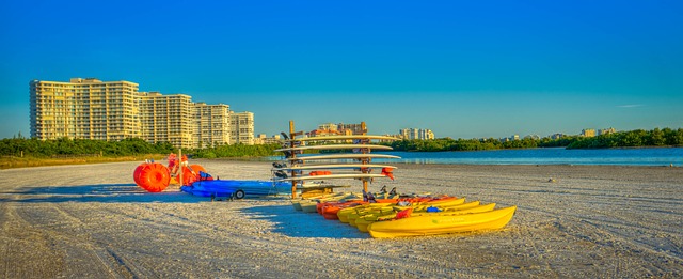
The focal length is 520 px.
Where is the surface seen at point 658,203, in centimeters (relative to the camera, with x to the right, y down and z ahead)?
(787, 159, 1298)

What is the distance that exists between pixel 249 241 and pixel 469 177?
18726 mm

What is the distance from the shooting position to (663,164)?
35.5 m

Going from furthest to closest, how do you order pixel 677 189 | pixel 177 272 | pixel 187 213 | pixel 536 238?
pixel 677 189 → pixel 187 213 → pixel 536 238 → pixel 177 272

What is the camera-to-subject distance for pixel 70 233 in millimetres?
10312

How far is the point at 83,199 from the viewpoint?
17453 millimetres

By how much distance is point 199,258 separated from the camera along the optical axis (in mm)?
7793

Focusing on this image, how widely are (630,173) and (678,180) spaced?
5.18 meters

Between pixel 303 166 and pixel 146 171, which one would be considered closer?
pixel 303 166

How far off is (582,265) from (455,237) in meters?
2.44

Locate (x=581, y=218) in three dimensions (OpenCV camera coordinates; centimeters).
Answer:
(498, 164, 1088)

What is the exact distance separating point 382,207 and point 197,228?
379 cm

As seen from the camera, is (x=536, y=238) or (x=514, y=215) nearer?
(x=536, y=238)

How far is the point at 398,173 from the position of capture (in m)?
30.9

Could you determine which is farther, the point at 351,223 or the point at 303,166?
the point at 303,166

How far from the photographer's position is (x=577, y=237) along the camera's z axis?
8.83 meters

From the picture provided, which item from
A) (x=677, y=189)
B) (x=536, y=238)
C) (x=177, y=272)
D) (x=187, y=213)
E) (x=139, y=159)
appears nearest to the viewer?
(x=177, y=272)

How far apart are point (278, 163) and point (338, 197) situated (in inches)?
114

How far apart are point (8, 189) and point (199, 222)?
15.1 metres

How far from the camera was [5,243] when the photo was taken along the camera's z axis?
9.40 metres

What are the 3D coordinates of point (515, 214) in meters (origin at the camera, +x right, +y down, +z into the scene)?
(3.90, 1.67, 11.70)

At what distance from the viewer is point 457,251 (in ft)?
25.8

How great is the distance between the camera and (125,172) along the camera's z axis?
36094mm
